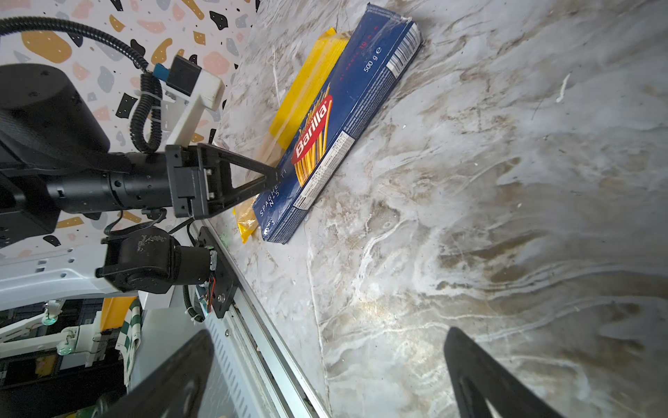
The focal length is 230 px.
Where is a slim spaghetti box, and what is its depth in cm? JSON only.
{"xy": [386, 39], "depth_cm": 22.4}
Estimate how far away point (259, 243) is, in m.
0.36
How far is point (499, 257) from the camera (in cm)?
16.1
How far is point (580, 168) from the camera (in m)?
0.14
